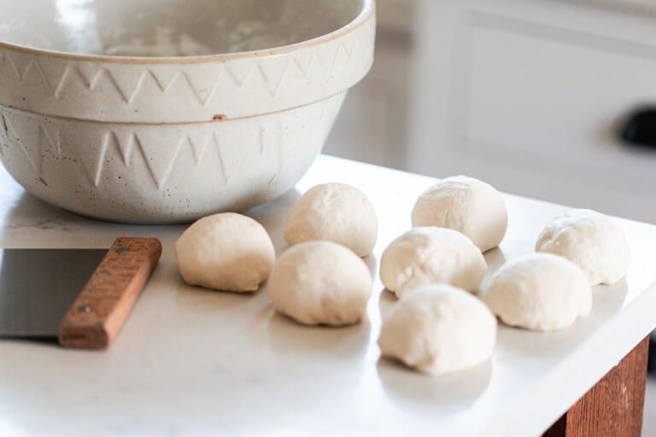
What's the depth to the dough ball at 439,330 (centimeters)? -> 85.5
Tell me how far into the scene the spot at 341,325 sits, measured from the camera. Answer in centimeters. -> 91.6
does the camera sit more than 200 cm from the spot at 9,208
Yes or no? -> no
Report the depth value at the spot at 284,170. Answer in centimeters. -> 105.4
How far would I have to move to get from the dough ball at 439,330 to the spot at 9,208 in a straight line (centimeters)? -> 37.1
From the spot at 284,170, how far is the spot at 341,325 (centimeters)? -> 17.1
